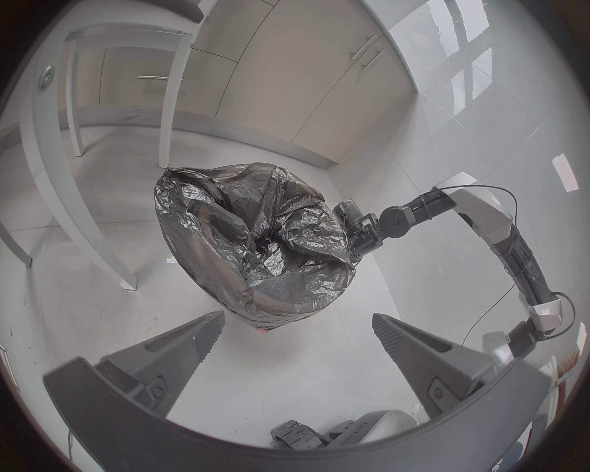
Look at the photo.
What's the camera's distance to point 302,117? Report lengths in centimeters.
Looks like 61.2 centimeters.
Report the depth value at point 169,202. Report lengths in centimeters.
The camera is 12.3 centimeters from point 169,202.
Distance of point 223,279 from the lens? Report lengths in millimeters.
I'd estimate 129 millimeters.
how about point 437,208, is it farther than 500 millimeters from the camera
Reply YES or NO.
NO
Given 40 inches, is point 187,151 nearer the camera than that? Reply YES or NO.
YES
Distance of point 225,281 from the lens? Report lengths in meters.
0.130 meters from the camera.
